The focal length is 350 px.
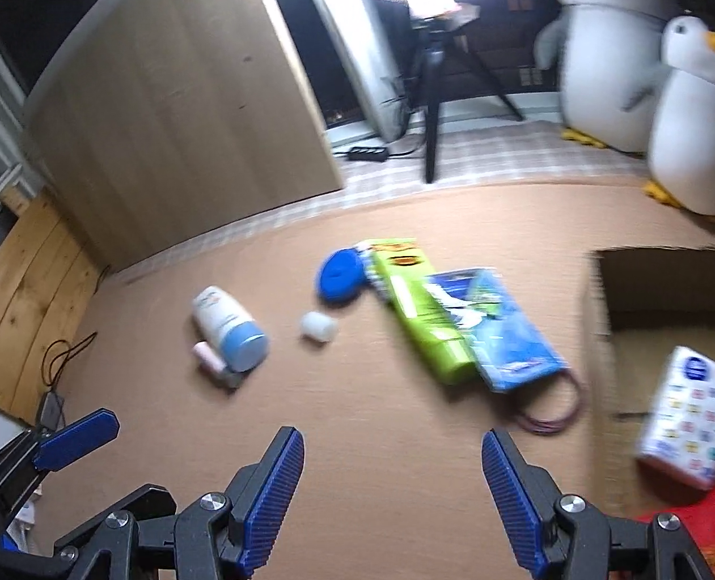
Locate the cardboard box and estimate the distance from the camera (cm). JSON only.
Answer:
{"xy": [690, 313], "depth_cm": 17.1}

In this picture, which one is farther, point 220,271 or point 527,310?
point 220,271

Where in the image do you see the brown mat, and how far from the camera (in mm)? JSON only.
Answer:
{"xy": [390, 460], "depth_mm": 207}

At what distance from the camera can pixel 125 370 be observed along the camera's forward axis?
0.399m

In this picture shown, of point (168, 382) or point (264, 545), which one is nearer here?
point (264, 545)

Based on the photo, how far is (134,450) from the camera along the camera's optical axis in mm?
306

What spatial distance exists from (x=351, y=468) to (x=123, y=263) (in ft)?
2.114

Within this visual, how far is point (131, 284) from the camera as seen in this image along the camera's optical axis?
1.796 feet

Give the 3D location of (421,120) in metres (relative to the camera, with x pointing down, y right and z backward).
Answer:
(-0.248, 0.084, -0.459)

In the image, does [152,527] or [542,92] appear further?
[542,92]

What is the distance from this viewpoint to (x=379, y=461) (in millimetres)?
210

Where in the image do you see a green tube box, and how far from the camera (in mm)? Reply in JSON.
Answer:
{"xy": [421, 307], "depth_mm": 250}

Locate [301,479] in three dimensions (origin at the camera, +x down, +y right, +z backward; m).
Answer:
(0.133, -0.043, -0.221)

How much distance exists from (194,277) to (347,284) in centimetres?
26.4

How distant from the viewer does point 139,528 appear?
61mm

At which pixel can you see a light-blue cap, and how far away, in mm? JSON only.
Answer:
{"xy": [246, 346], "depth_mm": 288}

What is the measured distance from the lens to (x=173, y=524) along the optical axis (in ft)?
0.212

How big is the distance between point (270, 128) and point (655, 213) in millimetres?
429

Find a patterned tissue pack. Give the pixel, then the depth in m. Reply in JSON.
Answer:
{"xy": [688, 418], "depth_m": 0.116}

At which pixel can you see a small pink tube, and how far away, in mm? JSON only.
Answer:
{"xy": [211, 361], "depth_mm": 304}

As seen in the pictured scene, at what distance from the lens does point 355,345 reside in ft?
0.902

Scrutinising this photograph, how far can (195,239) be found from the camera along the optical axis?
1.713 feet

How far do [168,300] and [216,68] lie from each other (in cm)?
31.4
